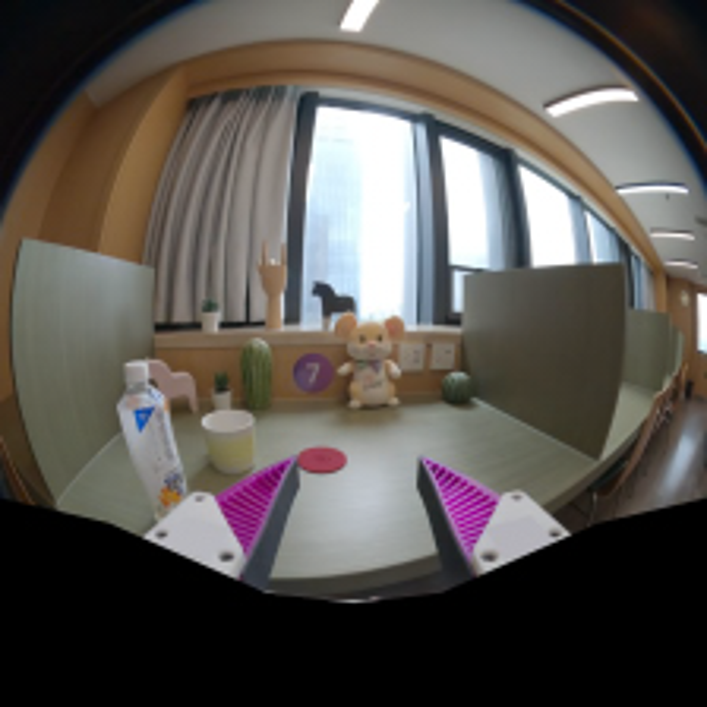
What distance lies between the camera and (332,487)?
0.391 m

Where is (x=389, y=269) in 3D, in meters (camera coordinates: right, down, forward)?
(0.193, -0.450, 1.451)

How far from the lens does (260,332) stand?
746mm

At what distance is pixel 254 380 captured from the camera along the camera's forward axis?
2.219ft

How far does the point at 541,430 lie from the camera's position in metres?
0.531

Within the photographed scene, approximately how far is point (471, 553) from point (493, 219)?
2.001 m

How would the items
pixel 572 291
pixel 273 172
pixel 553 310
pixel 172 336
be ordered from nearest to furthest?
pixel 572 291
pixel 553 310
pixel 172 336
pixel 273 172

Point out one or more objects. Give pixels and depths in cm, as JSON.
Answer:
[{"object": "plush teddy bear", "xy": [374, 364], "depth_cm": 73.9}, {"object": "pale green tabletop", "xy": [364, 481], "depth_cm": 40.9}, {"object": "white cup", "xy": [228, 440], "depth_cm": 38.2}, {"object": "light curtain", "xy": [222, 206], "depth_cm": 90.4}, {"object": "small dark green ball", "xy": [456, 389], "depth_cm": 76.5}, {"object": "flat pink coaster-looking disc", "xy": [323, 462], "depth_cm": 45.8}]

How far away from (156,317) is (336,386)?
738mm

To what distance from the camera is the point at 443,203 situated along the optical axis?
53.40 inches

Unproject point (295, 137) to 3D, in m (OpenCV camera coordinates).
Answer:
(-0.311, -1.128, 1.088)

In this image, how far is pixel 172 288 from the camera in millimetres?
876

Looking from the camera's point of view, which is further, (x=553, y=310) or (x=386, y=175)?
(x=386, y=175)

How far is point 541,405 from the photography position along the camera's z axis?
21.17 inches

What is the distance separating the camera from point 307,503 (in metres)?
0.348

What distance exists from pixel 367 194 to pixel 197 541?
1.590 meters

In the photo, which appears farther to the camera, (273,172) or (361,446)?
(273,172)

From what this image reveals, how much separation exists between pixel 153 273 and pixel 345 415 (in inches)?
27.81
